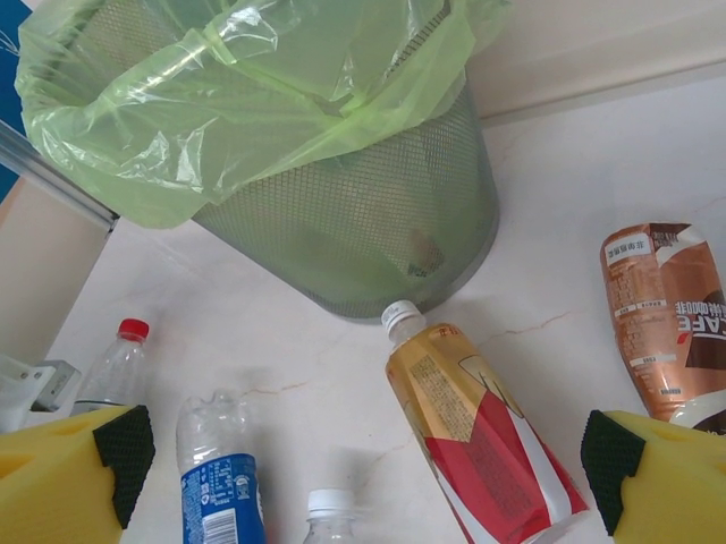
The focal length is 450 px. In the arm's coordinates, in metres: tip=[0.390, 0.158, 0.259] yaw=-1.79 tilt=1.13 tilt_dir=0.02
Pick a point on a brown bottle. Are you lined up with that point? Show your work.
Brown bottle: at (669, 319)
Going straight down, the gripper lands at: (520, 516)
Error right in the image: about 0.098 m
Error up in the image: about 0.096 m
Image right, in the arm's axes = (cos(yaw), sin(yaw)) = (cos(-1.79), sin(-1.79)) = (-0.217, -0.976)
Image up, in the arm's axes = (-sin(yaw), cos(yaw)) = (0.976, -0.217)
Move = error right * image right + error up * image up = 0.098 * (-0.217, -0.976) + 0.096 * (0.976, -0.217) = (0.072, -0.116) m
Target = tip + move = (0.390, 0.158) + (0.072, -0.116) = (0.462, 0.042) m
Length of the move = sqrt(0.072^2 + (-0.116)^2) = 0.137 m
Lined up (within 0.02 m)? 0.137 >= 0.02, so no
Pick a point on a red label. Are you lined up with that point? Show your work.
Red label: at (488, 443)
Going straight down, the gripper lands at: (520, 516)
Error right in the image: about -0.011 m
Error up in the image: about 0.037 m
Image right, in the arm's axes = (cos(yaw), sin(yaw)) = (cos(-1.79), sin(-1.79)) = (-0.217, -0.976)
Image up, in the arm's axes = (-sin(yaw), cos(yaw)) = (0.976, -0.217)
Move = error right * image right + error up * image up = -0.011 * (-0.217, -0.976) + 0.037 * (0.976, -0.217) = (0.038, 0.003) m
Target = tip + move = (0.390, 0.158) + (0.038, 0.003) = (0.428, 0.161) m
Length of the move = sqrt(0.038^2 + 0.003^2) = 0.038 m
Lined up (within 0.02 m)? 0.038 >= 0.02, so no
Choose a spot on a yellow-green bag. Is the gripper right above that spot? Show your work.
Yellow-green bag: at (323, 113)
Going straight down, the gripper lands at: (520, 516)
Error right in the image: about -0.026 m
Error up in the image: about 0.135 m
Image right, in the arm's axes = (cos(yaw), sin(yaw)) = (cos(-1.79), sin(-1.79)) = (-0.217, -0.976)
Image up, in the arm's axes = (-sin(yaw), cos(yaw)) = (0.976, -0.217)
Move = error right * image right + error up * image up = -0.026 * (-0.217, -0.976) + 0.135 * (0.976, -0.217) = (0.137, -0.004) m
Target = tip + move = (0.390, 0.158) + (0.137, -0.004) = (0.527, 0.154) m
Length of the move = sqrt(0.137^2 + (-0.004)^2) = 0.137 m
Lined up (within 0.02 m)? 0.137 >= 0.02, so no
